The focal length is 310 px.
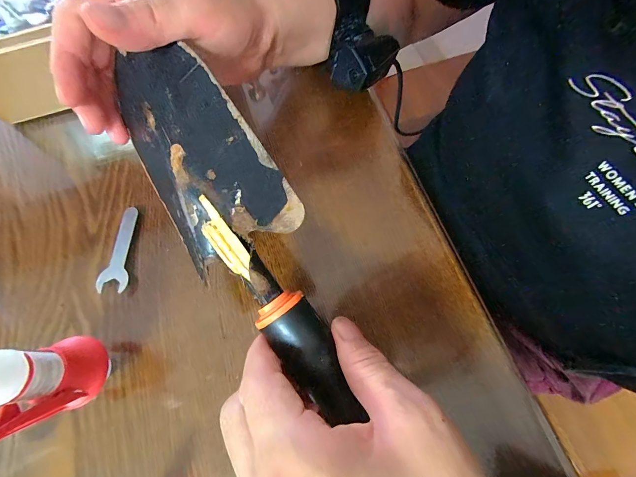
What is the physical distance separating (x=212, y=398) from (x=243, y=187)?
14.5 cm

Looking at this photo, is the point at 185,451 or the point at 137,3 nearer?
the point at 137,3

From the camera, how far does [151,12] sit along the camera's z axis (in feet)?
0.484

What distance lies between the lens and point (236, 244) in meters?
0.160

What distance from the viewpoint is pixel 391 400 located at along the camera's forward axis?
0.128 meters

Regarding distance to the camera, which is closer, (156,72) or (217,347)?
(156,72)

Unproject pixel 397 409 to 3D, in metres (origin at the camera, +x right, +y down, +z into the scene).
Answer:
(0.031, 0.067, 0.124)

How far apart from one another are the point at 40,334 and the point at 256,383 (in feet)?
0.630

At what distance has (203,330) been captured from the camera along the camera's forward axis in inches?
8.90

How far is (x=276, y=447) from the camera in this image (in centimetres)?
11.1

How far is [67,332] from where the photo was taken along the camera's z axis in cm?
22.1

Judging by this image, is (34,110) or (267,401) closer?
(267,401)

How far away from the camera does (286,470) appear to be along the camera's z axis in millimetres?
104

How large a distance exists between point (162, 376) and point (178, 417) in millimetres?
29

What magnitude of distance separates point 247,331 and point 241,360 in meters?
0.020

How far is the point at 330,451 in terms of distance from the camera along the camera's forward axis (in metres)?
0.109

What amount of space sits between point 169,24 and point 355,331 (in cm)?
17.9

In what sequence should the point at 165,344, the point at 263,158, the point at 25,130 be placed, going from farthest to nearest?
1. the point at 25,130
2. the point at 165,344
3. the point at 263,158

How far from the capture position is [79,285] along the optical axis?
0.236m

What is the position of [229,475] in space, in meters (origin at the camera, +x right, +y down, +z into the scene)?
(-0.054, 0.144, 0.190)

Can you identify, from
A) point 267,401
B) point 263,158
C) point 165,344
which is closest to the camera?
point 267,401

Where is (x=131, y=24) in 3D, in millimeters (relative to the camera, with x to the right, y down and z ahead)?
(-85, -98, 141)
